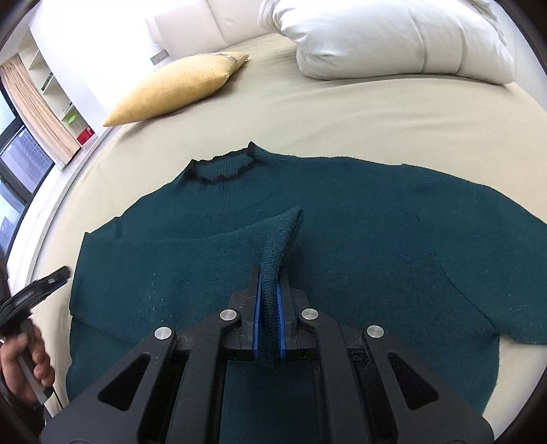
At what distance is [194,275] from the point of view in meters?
0.153

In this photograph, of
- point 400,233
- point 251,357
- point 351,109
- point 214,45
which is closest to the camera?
point 251,357

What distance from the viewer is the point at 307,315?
0.255 feet

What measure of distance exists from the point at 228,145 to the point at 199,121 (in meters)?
0.137

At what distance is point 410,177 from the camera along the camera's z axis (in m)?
0.145

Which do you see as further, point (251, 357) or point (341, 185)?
point (341, 185)

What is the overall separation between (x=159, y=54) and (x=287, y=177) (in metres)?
2.107

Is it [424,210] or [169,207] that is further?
[169,207]

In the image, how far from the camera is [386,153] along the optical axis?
155mm

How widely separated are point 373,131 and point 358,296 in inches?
5.98

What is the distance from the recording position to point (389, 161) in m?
0.150

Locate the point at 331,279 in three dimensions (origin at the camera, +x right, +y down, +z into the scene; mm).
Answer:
(40, 39, 127)

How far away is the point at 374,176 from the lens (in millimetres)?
157

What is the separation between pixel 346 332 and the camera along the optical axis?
0.070 meters

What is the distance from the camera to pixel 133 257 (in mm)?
194

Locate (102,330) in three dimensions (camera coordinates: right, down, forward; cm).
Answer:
(-18.0, 12.1, 15.1)

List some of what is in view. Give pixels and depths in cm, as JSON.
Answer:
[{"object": "dark green knit sweater", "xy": [359, 219], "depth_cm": 14.5}, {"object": "beige bed sheet", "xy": [342, 113], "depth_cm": 20.3}]

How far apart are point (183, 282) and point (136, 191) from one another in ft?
0.580
